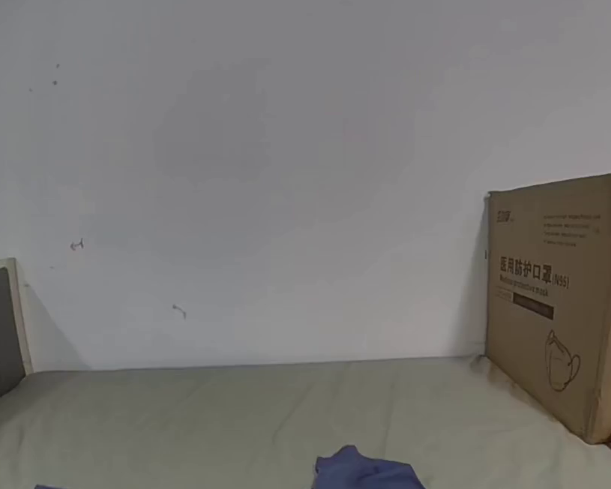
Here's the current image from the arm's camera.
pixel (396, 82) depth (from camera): 116 centimeters
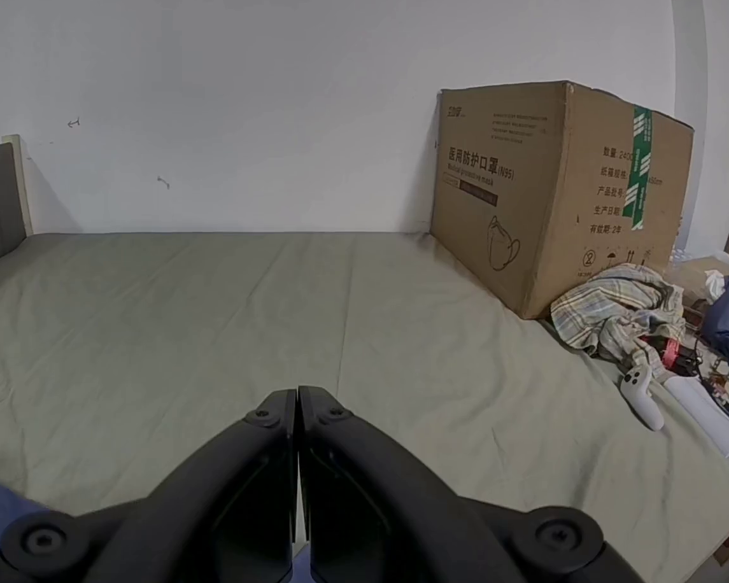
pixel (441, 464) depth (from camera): 41 centimeters
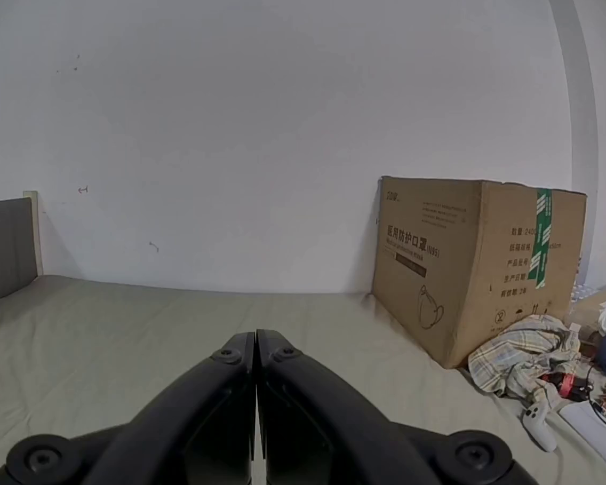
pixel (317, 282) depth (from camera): 125 centimeters
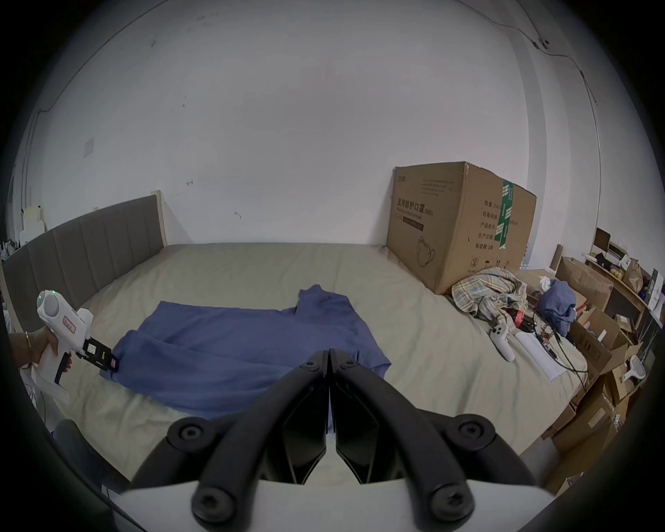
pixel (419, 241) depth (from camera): 80 centimeters
